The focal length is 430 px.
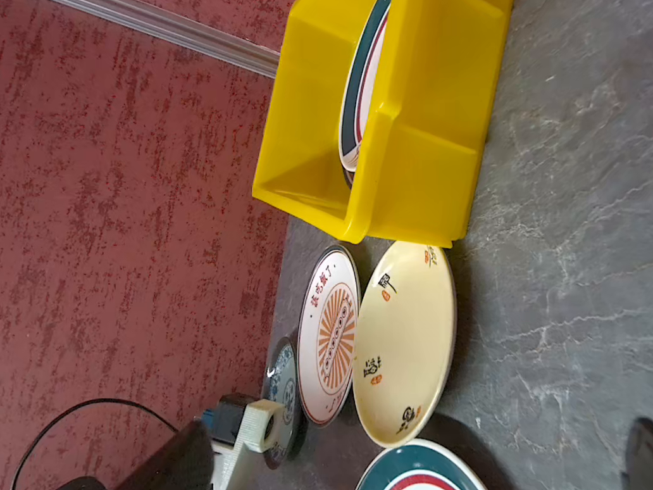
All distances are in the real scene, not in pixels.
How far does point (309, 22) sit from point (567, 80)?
411 millimetres

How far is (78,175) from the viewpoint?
0.74 metres

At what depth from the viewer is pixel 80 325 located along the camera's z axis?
29.01 inches

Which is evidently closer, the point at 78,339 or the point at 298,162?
the point at 298,162

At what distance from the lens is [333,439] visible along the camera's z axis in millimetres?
478

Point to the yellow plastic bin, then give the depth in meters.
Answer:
(436, 99), 0.268 meters

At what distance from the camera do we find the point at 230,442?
0.37 metres

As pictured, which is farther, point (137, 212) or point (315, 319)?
point (137, 212)

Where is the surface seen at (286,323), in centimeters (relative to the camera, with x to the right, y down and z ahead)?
(-5.4, 11.1, 70.0)

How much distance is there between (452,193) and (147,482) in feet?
0.81

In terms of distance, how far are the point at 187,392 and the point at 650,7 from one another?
2.575ft

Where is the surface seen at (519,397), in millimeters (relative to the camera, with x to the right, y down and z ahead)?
(114, 84, 241)

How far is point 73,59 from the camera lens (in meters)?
0.74

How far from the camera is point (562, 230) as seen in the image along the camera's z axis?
22.3 cm

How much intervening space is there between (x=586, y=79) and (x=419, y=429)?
0.807ft

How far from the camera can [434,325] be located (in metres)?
0.33

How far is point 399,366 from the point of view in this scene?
14.48 inches
